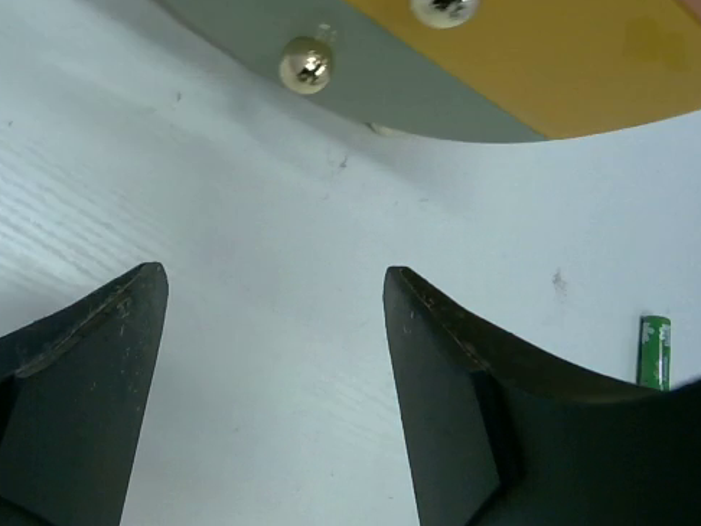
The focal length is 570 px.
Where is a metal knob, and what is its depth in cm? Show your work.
Pixel: (306, 67)
Opposite edges: (297, 92), (315, 39)
Size in pixels = sqrt((315 - 297)**2 + (92 - 39)**2) = 56 px
True size ~ 2.2 cm
Depth = focal length * true size / size in pixels = 570 * 2.2 / 56 = 22.4 cm
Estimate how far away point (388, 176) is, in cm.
32.3
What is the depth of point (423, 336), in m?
0.106
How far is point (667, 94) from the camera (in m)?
0.199
